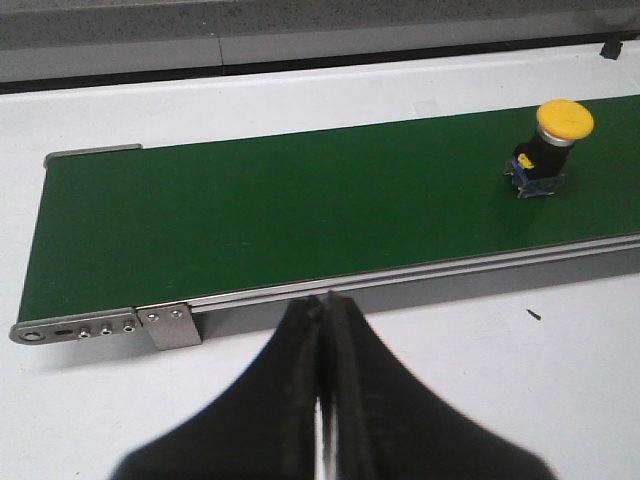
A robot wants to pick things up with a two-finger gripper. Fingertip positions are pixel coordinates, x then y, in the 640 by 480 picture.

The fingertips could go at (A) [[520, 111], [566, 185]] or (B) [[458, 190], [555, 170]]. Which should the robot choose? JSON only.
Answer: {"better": "A", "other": "finger_hits_object"}

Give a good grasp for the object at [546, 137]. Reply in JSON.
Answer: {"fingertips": [[516, 117], [571, 178]]}

